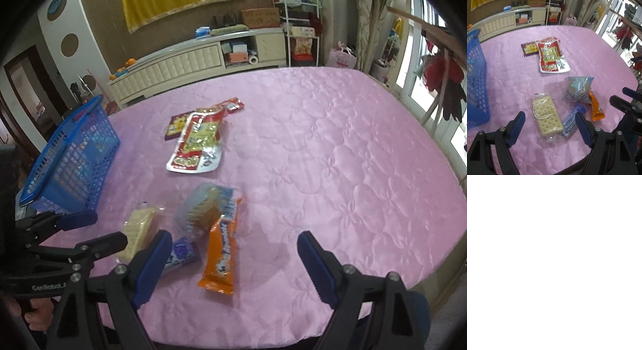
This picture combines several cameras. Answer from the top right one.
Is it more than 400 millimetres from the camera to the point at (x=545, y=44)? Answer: Nope
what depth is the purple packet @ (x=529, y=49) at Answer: The depth is 241 millimetres.
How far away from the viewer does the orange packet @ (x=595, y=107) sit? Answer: Roughly 168 millimetres from the viewpoint.
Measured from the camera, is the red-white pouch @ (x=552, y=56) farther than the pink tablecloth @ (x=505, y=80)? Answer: Yep
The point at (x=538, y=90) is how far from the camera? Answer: Estimated at 188 millimetres.
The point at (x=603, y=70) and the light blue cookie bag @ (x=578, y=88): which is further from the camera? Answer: The point at (x=603, y=70), I'd say.
